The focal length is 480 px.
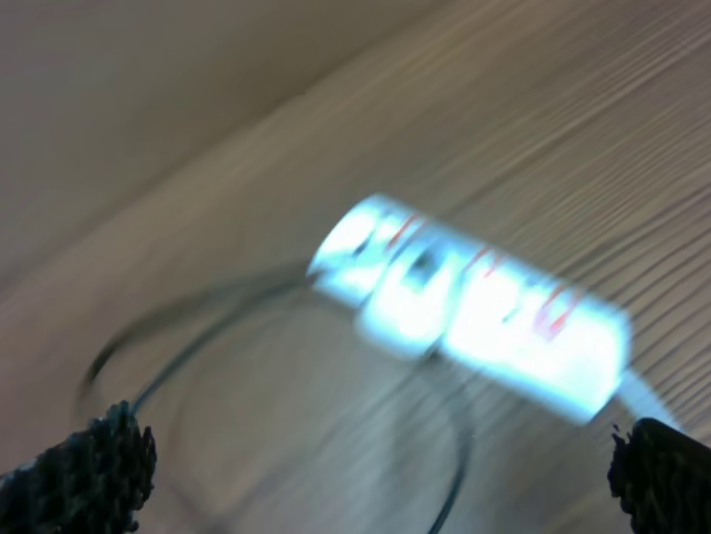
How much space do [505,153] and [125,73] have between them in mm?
359

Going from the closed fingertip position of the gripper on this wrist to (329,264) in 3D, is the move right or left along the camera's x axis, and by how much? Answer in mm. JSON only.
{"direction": "left", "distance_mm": 25}

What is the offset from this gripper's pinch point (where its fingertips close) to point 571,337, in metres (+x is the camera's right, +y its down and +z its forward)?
(0.122, 0.008, 0.185)

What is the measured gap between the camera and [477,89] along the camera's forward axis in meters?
0.380

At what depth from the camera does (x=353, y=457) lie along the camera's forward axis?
0.316 metres

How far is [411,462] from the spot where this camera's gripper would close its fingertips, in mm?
232

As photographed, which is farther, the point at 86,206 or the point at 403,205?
the point at 86,206

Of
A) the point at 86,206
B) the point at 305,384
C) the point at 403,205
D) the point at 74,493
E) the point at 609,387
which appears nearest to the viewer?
the point at 74,493

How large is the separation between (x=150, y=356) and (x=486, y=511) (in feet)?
0.864

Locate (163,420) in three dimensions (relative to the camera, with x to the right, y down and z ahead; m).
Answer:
(-0.137, 0.110, 0.358)

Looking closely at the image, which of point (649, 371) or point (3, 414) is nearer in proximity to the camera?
point (649, 371)

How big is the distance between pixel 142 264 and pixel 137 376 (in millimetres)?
89

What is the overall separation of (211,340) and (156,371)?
4.7cm

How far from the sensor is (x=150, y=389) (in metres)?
0.368

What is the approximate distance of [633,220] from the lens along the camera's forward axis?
31.7 centimetres

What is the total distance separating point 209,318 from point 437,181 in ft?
0.661

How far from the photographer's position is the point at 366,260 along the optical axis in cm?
32.9

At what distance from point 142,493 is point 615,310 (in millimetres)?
296

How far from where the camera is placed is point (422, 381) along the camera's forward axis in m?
0.320

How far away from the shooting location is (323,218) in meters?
0.377

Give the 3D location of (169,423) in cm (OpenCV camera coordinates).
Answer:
(-13.2, 11.2, 35.6)

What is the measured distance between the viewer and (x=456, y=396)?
31.1 centimetres

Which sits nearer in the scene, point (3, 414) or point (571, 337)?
point (571, 337)

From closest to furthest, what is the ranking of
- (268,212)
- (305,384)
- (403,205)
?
1. (305,384)
2. (403,205)
3. (268,212)

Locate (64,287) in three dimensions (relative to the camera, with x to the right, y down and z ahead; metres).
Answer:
(-0.240, 0.017, 0.417)

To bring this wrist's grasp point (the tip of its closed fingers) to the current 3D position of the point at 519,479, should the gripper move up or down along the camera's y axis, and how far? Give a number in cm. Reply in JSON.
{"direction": "down", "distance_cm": 9.6}

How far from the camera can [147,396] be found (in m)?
0.367
